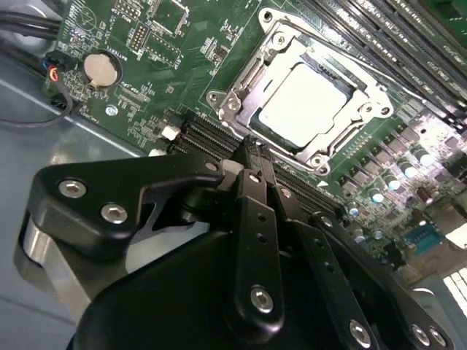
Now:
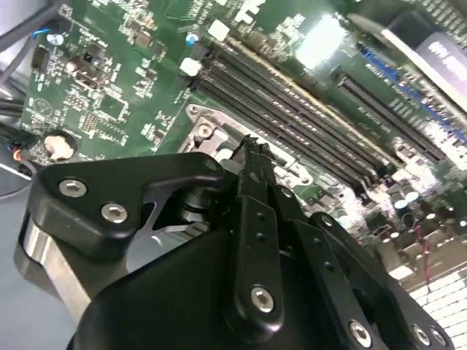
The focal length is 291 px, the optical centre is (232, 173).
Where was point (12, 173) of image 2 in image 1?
[40, 106]
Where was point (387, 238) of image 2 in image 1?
out of view
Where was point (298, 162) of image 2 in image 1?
[380, 86]
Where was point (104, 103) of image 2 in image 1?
[160, 10]
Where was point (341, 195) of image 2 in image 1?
[423, 130]
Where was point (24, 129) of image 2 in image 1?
[60, 50]
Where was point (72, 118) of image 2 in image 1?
[119, 32]
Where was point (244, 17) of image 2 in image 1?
out of view
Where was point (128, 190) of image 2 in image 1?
on the gripper
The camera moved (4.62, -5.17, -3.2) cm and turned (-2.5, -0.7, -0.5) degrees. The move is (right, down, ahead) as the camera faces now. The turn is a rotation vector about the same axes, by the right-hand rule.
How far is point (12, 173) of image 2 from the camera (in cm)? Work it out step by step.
Match in image 1: (40, 106)
Lens distortion: small
With the camera's turn undone = (40, 106) rotated by (2.5, 0.7, 0.5) degrees = (44, 91)
Disparity in y = 91 - 173 = -82 px
Pixels from centre = 91 - 173 = -82 px
Depth = (focal length * move down - pixels from centre * move ahead) / disparity = (291 * (-5.17) - (-82) * (-3.2)) / (-82) = (-1504.47 - 262.4) / (-82) = -1766.87 / (-82) = 21.5 cm
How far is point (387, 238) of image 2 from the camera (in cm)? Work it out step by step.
Match in image 1: out of view, so can't triangulate
Estimated depth ~ 22.4 cm
